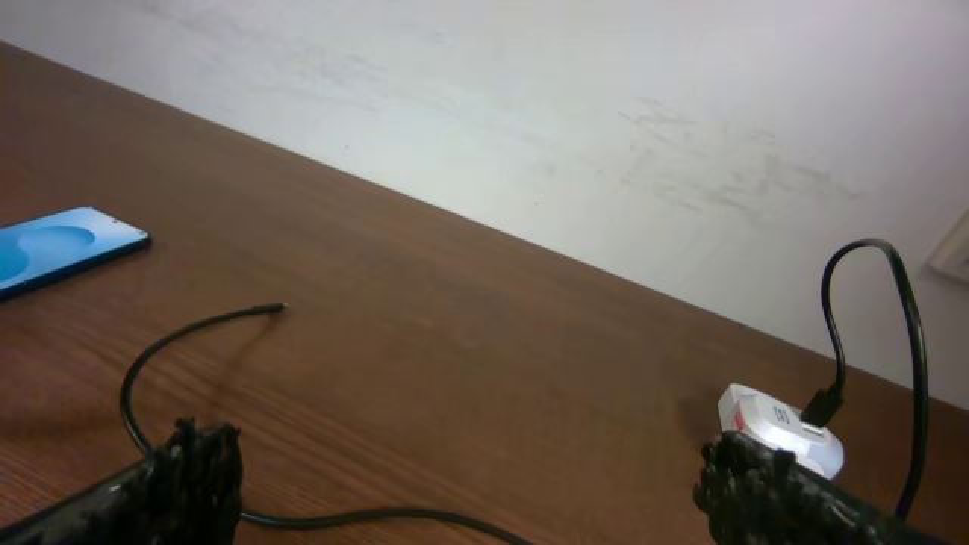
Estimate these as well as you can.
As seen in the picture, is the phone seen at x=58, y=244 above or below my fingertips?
above
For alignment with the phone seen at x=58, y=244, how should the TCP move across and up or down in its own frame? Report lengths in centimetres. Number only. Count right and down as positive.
[-32.3, 6.4]
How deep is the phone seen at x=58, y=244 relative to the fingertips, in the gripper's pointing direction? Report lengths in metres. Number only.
0.270
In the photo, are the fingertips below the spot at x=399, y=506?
no
